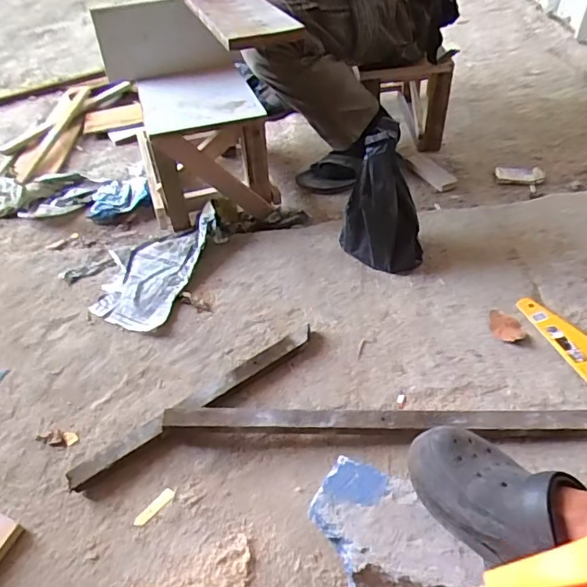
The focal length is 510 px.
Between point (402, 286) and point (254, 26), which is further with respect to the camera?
point (402, 286)

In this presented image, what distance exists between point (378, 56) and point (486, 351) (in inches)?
28.07

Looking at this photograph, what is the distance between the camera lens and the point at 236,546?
0.641 meters

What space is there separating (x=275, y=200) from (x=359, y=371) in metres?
0.491

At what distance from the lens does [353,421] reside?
717mm

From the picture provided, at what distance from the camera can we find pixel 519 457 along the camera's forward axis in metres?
0.708

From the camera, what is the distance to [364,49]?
1104mm

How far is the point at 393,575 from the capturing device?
1.812 ft

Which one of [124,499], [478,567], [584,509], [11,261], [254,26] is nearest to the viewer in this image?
[584,509]

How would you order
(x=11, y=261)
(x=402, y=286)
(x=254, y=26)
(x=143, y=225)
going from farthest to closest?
(x=143, y=225), (x=11, y=261), (x=402, y=286), (x=254, y=26)

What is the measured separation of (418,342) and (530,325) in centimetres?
19.2

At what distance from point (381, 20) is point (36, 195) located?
0.876 meters

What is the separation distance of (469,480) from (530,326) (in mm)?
407

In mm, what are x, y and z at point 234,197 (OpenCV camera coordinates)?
(-124, -201, 1083)

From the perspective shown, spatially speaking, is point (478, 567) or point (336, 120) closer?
point (478, 567)

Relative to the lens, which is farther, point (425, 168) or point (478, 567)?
point (425, 168)

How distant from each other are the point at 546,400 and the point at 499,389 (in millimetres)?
66

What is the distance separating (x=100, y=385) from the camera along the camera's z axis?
0.829m

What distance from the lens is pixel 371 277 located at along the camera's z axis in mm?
960

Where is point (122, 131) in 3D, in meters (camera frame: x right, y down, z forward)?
(-0.459, -0.436, 1.384)

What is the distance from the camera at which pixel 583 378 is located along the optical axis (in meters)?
0.782

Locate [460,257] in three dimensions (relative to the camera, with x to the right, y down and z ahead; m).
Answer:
(0.325, -0.071, 1.004)

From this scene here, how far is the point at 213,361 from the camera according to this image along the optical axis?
33.33 inches
